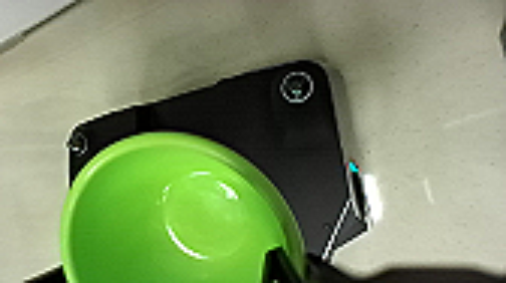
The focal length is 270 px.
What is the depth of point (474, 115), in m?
0.613
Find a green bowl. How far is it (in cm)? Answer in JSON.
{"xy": [179, 218], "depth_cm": 17.8}
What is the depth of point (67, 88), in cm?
108.8
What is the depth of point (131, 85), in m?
0.966
